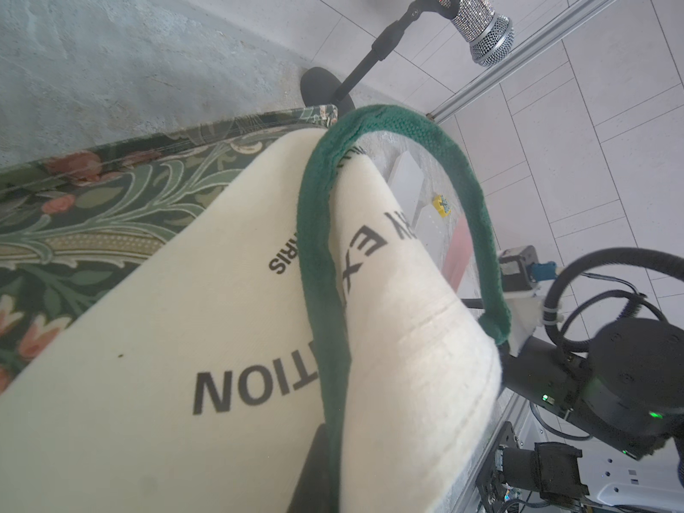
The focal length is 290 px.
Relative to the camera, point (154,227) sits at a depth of 14 cm.
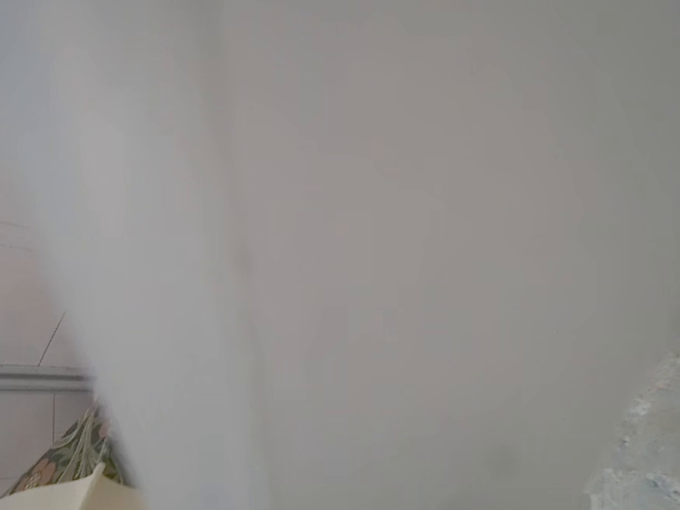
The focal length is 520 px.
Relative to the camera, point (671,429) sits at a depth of 19 cm.
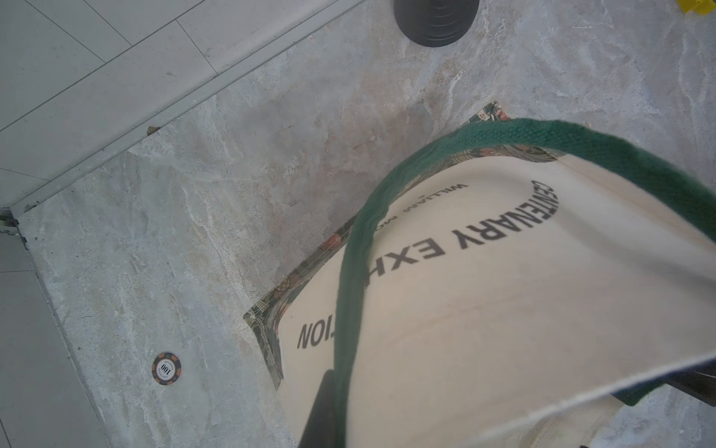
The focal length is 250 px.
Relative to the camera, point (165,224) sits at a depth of 35 cm.
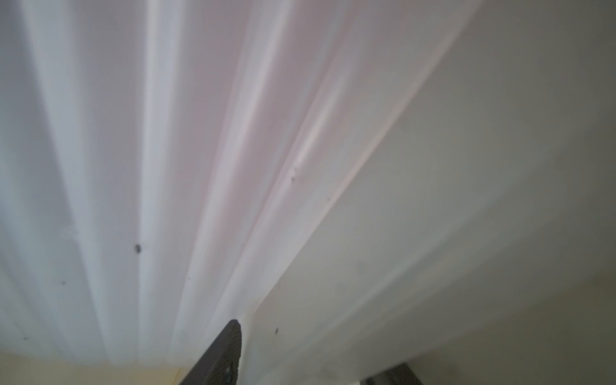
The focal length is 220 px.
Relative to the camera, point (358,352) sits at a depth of 7 cm.
